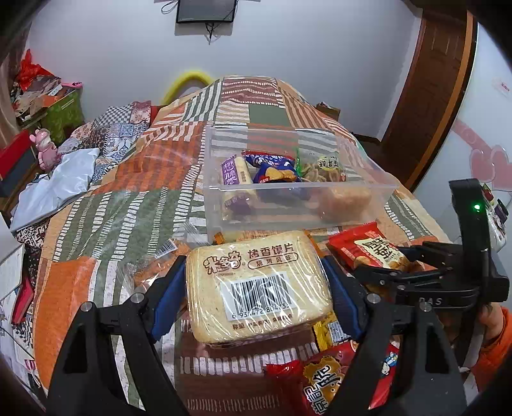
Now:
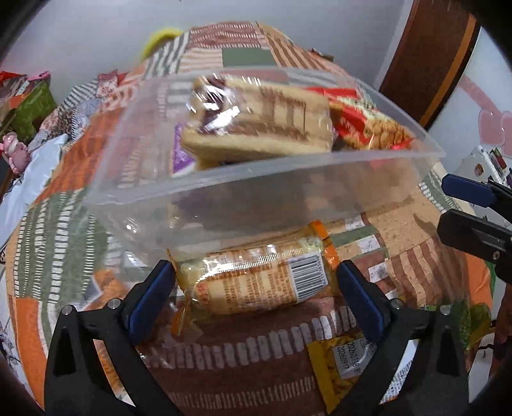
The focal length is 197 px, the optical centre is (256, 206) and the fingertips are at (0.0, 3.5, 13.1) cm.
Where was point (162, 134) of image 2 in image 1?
[210, 166]
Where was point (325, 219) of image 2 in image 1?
[314, 226]
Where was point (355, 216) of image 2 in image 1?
[334, 227]
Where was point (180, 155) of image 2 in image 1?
[230, 178]
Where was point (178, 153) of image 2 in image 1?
[228, 177]
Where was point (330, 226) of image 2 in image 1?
[317, 231]
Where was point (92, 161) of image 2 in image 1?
[153, 174]
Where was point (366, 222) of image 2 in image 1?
[341, 231]
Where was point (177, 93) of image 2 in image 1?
[218, 139]
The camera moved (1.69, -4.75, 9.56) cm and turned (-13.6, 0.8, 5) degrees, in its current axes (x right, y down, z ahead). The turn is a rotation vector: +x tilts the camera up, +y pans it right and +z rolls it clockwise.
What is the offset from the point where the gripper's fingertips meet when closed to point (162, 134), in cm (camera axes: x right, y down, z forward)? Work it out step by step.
Same point in image 1: (210, 166)
Lens distortion: too large to triangulate
Estimated depth ≈ 18.9 cm
Right of the camera ≈ -10.4 cm
Down from the camera ≈ -7.9 cm
From the fingertips = (right, down, depth) - fingertips = (-10.4, -7.9, 18.9) - (0.0, 3.5, 13.1) = (-10.4, -11.4, 5.8) cm
If I closed now, would that point be between the fingertips? no
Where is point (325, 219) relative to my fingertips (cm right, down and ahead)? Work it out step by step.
Same point in image 1: (314, 226)
Lens distortion: small
Without the rotation = (314, 226) rotated by (13.6, -0.8, -5) degrees = (311, 174)
Parallax in y = 174 - 219 = -45 px
Pixels from centre = 174 - 206 = -32 px
Depth = (focal length * move down - pixels from centre * move ahead) / parallax = (197 * (-4.75) - (-32) * 9.56) / (-45) = (-935.75 - (-305.92)) / (-45) = -629.83 / (-45) = 14.0 cm
Right of the camera ≈ 5.1 cm
Down from the camera ≈ 0.9 cm
From the fingertips = (right, down, depth) - fingertips = (5.1, 0.9, 14.0) - (0.0, 3.5, 13.1) = (5.1, -2.6, 0.9) cm
If I closed now, would that point be between the fingertips? no
